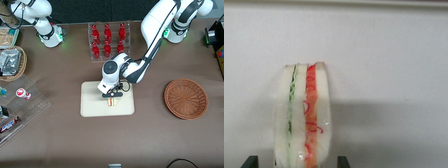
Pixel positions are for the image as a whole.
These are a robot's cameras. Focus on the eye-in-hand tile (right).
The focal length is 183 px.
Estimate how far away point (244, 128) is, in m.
0.222
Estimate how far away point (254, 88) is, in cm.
21.5
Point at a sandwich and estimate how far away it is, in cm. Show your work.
Location: (301, 139)
Edges: (274, 138), (331, 138)
Apparent span = 331 − 274 = 57 px
True span ≈ 4.8 cm
Depth = focal length × true span ÷ apparent span = 183 × 4.8 ÷ 57 = 15.4 cm
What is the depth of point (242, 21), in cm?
20.2
